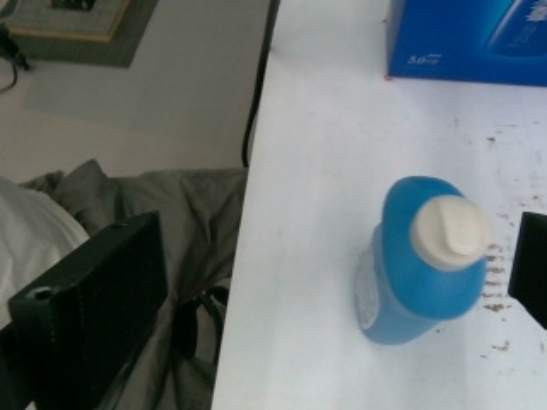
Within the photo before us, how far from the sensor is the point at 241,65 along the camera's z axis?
134.9 centimetres

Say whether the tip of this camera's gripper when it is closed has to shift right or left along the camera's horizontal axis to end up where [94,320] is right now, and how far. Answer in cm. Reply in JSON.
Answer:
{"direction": "left", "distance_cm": 4.9}

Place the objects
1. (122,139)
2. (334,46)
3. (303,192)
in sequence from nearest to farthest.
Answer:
(303,192) → (334,46) → (122,139)

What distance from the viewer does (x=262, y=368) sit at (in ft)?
1.038

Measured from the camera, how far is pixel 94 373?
0.220 feet

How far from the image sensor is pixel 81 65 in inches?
56.04

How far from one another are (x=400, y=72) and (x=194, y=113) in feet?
3.194

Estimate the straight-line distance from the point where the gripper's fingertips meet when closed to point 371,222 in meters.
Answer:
0.260

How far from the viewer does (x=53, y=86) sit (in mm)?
1395

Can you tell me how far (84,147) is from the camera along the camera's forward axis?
4.193ft

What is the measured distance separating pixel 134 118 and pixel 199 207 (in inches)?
35.99

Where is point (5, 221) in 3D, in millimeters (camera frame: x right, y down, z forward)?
(-272, 17, 400)

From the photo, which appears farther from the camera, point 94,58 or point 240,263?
point 94,58

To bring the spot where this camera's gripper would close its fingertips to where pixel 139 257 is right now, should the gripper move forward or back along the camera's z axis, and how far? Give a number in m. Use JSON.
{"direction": "back", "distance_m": 0.029}

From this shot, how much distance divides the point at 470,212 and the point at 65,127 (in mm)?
1432

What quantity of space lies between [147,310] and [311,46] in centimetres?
44.3

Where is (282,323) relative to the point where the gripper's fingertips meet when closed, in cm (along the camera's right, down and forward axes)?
(-0.9, 9.9, 21.9)

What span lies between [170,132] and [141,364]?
0.950 meters

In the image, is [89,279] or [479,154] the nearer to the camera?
[89,279]

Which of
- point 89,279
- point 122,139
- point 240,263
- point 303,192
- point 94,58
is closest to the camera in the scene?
point 89,279

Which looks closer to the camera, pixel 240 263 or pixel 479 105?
pixel 240 263

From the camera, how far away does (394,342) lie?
0.290 metres

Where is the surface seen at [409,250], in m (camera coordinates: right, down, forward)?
(0.064, 0.021, 0.171)

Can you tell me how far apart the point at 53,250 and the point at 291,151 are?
279 millimetres

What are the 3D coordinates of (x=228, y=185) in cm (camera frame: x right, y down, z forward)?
(-6.4, -2.8, 54.4)

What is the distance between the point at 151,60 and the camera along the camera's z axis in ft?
4.595

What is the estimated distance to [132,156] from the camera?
1.247 metres
